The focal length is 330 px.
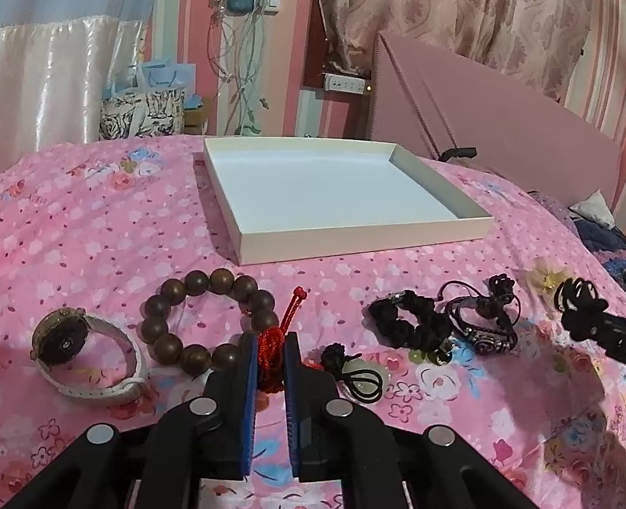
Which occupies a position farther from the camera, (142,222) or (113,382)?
(142,222)

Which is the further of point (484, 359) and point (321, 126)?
point (321, 126)

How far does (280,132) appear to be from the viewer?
115.4 cm

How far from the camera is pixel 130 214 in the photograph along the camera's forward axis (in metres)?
0.302

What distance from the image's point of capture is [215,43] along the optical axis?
91.8 centimetres

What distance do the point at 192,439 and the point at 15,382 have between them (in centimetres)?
18.5

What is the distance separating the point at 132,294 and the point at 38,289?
84mm

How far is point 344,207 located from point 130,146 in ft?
1.116

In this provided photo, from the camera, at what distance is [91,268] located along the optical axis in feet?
0.761

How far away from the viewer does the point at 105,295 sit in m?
0.216

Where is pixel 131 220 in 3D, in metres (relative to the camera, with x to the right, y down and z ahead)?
(-0.179, -0.035, 0.295)

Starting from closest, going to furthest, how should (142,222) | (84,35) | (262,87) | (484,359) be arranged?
(484,359)
(142,222)
(84,35)
(262,87)

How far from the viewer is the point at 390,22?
0.951 metres

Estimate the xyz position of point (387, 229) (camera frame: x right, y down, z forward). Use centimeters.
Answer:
(7.2, -2.4, 31.6)

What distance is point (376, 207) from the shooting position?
0.406 metres

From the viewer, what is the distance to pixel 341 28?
3.060ft

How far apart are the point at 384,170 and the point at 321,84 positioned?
0.738 meters

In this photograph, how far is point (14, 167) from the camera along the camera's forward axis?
34.1 cm

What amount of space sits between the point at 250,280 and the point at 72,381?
14.7 centimetres

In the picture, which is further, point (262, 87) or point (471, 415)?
point (262, 87)

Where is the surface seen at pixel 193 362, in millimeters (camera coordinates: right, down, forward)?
(-69, 64, 180)

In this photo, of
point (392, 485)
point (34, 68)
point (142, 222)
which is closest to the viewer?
point (392, 485)

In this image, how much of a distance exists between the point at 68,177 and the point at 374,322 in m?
0.391
